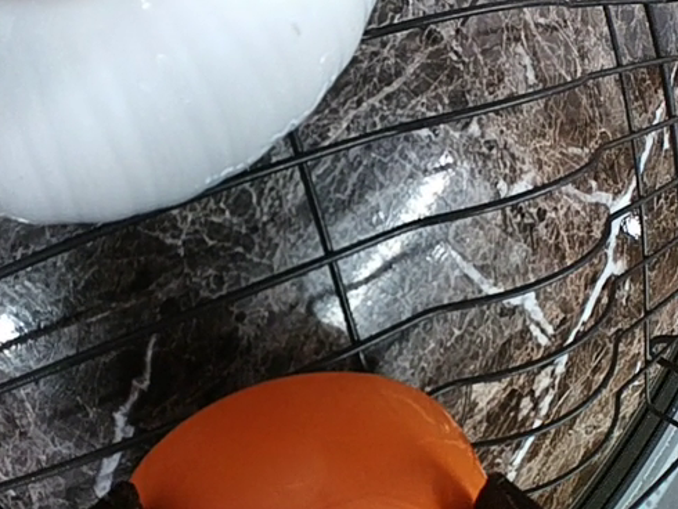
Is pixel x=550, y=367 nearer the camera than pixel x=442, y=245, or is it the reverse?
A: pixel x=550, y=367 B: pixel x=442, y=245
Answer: B
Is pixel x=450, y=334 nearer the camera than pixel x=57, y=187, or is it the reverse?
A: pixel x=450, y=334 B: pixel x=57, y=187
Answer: B
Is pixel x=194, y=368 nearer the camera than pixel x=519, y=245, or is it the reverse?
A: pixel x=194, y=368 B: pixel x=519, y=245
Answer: A
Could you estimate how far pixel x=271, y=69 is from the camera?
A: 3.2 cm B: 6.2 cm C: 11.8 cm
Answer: B
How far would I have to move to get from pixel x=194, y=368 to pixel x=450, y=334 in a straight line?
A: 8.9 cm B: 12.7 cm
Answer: A
